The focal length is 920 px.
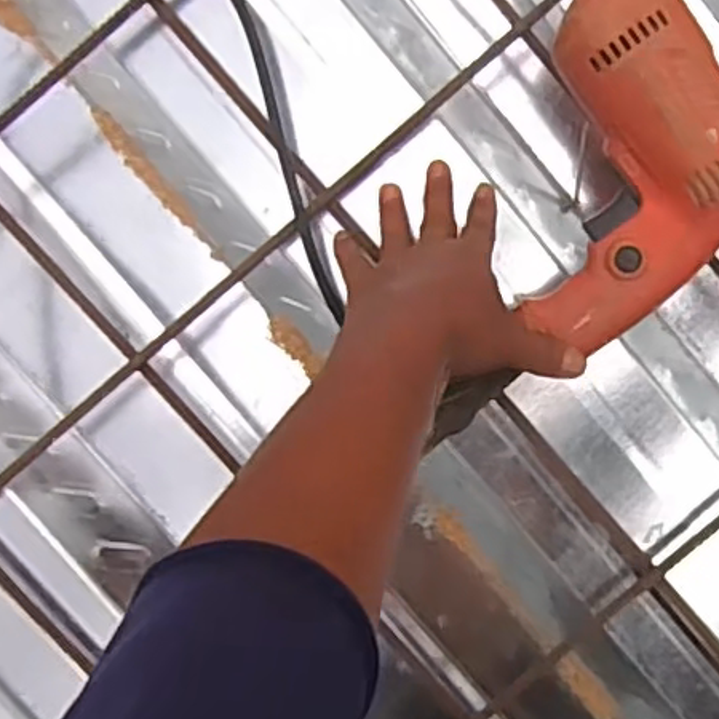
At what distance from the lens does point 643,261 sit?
0.482 m

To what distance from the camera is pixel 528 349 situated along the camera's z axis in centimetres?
46.7

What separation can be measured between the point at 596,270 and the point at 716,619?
0.256m

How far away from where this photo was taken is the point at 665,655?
1.880 ft

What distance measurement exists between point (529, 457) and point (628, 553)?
0.088 m

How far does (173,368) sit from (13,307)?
0.127 meters

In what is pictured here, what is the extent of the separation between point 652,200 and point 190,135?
0.277m

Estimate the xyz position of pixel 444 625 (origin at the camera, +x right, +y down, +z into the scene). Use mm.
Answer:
(62, 182, 638)

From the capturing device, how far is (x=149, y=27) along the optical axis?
0.555 m

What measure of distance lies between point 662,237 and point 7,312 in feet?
1.507

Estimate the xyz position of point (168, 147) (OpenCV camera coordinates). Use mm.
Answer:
(-114, -132, 581)

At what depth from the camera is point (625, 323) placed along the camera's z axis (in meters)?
0.494

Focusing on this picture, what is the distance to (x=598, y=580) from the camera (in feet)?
1.875

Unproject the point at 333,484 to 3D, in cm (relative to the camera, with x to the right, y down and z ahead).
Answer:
(-0.8, 4.6, 34.5)

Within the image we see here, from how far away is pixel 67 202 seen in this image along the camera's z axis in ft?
2.247

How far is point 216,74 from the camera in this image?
1.793ft

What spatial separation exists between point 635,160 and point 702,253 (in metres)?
0.063

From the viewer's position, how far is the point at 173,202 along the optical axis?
1.979 feet
